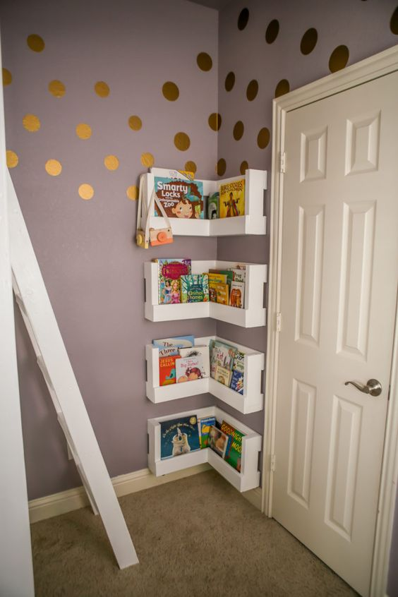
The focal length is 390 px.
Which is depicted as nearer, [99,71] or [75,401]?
[75,401]

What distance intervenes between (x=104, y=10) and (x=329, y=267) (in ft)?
5.56

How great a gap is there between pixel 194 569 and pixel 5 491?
1164 mm

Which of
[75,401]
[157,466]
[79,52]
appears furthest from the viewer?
[157,466]

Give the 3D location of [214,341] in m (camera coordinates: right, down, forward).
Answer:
(0.10, 0.27, 2.48)

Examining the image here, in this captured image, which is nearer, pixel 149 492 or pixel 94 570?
pixel 94 570

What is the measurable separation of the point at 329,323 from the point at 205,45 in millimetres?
1736

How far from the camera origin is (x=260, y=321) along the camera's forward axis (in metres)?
2.07

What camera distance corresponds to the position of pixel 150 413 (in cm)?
240

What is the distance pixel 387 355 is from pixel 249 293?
28.7 inches

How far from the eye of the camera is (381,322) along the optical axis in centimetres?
152

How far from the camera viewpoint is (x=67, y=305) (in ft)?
6.85

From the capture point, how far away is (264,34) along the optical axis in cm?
196

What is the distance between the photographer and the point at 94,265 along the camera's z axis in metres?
2.13

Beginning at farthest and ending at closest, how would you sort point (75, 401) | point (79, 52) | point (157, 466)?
1. point (157, 466)
2. point (79, 52)
3. point (75, 401)

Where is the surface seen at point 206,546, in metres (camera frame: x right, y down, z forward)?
(0.04, 1.24, 1.98)

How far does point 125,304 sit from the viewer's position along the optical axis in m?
2.23

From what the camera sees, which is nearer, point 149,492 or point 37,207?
point 37,207

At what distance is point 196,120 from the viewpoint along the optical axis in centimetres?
231

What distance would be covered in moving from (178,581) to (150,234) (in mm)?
1646

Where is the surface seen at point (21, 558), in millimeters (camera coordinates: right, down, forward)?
(-510, 747, 1135)

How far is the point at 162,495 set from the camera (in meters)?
2.38

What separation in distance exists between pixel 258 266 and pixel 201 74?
120 centimetres
